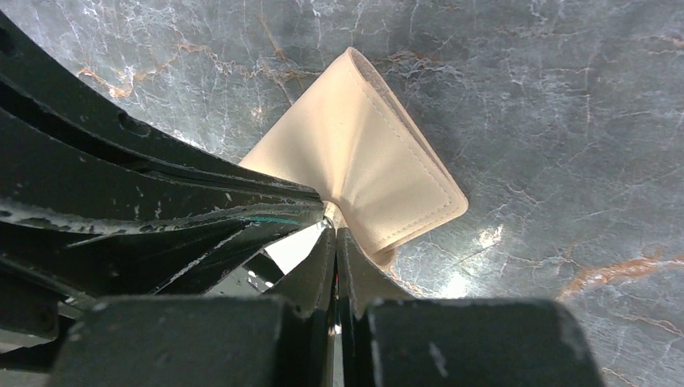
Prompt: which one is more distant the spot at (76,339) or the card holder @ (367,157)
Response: The card holder @ (367,157) sits farther back.

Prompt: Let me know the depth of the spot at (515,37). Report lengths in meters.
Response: 0.114 m.

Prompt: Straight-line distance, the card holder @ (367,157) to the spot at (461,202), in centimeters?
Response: They're about 4.2 cm apart.

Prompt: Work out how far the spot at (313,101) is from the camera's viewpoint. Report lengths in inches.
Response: I'd estimate 5.6 in.

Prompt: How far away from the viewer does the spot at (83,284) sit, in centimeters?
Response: Maybe 8.8 cm.

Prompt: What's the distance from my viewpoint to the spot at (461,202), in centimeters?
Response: Looks like 13.8 cm.

